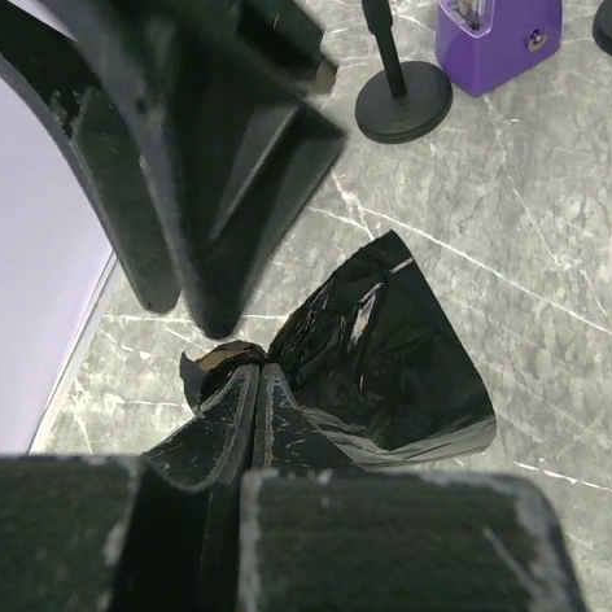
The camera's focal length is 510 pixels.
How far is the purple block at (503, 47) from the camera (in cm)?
51.8
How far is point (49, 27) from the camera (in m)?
0.147
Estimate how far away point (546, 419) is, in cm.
40.5
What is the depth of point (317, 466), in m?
0.077
